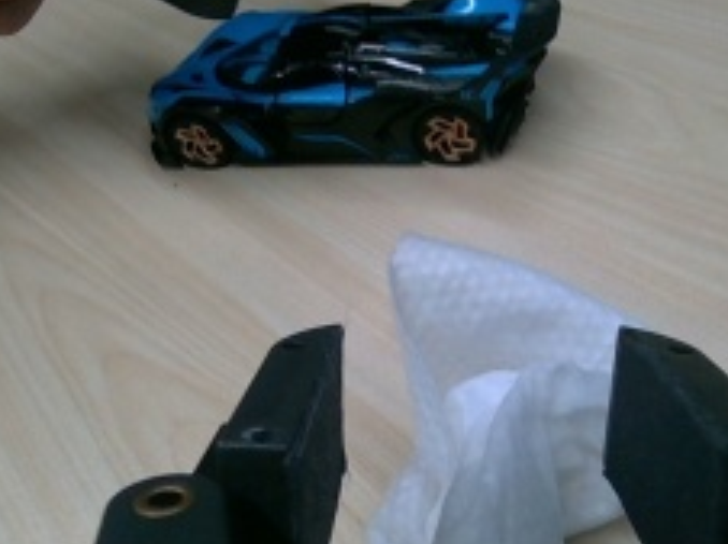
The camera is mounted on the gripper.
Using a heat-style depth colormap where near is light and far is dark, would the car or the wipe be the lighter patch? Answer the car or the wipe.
The wipe
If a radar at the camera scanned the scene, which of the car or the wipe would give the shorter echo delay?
The wipe
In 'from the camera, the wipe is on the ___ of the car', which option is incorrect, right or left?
Left
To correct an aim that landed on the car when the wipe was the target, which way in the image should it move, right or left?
Right
